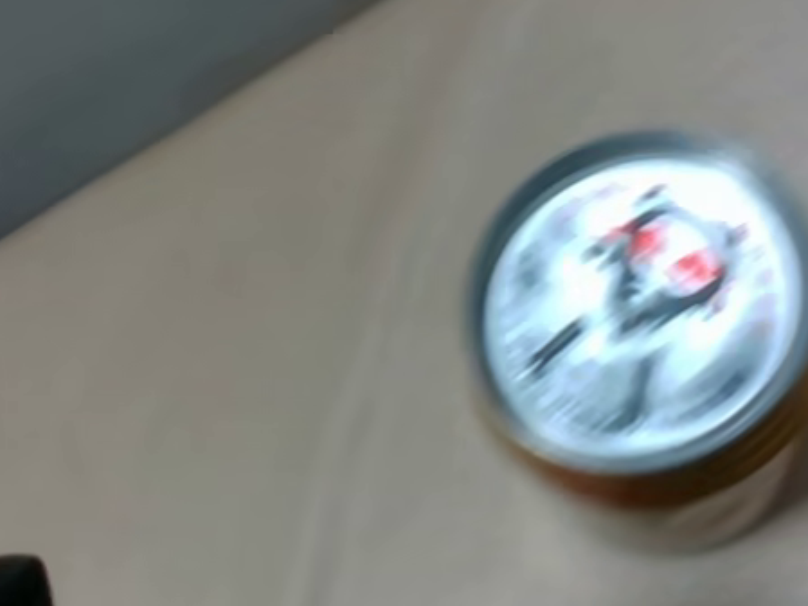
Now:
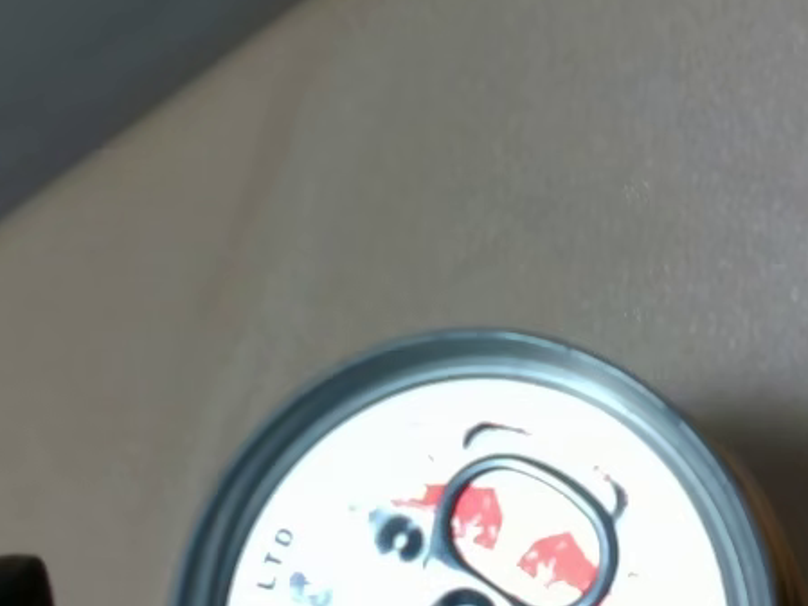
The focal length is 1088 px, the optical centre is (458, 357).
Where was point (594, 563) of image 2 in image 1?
[715, 271]
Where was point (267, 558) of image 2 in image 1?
[513, 266]
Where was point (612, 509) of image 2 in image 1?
[729, 241]
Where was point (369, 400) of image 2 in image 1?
[578, 176]
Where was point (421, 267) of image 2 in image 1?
[560, 141]
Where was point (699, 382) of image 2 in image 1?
hidden
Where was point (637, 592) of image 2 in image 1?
[741, 287]
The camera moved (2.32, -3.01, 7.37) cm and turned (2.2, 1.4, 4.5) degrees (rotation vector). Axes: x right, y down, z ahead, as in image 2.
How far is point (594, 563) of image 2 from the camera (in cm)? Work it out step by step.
In image 1: (715, 271)
Lens distortion: small
With the camera's turn undone = (715, 271) rotated by (-2.2, -1.4, -4.5) degrees = (681, 295)
Disparity in y = 295 − 563 = -268 px
Pixels from centre = 295 − 357 = -62 px
Depth = (focal length × move down − pixels from centre × move ahead) ÷ disparity = (1088 × (-3.01) − (-62) × 7.37) ÷ (-268) = (-3274.88 − (-456.94)) ÷ (-268) = -2817.94 ÷ (-268) = 10.5 cm
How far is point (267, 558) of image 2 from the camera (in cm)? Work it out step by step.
In image 1: (513, 266)
Lens distortion: small
With the camera's turn undone = (513, 266) rotated by (-2.2, -1.4, -4.5) degrees = (481, 305)
Disparity in y = 305 − 558 = -253 px
Pixels from centre = 305 − 357 = -52 px
Depth = (focal length × move down − pixels from centre × move ahead) ÷ disparity = (1088 × (-3.01) − (-52) × 7.37) ÷ (-253) = (-3274.88 − (-383.24)) ÷ (-253) = -2891.64 ÷ (-253) = 11.4 cm
